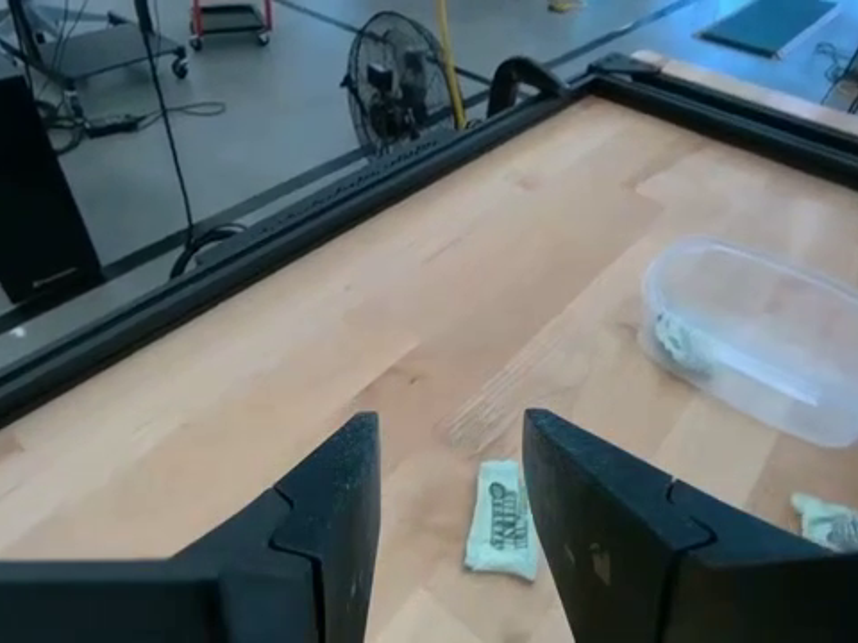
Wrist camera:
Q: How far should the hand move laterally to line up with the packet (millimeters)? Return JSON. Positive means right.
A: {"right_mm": 39}
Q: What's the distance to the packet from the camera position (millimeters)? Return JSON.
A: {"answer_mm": 273}
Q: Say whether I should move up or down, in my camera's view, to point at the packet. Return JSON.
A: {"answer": "down"}
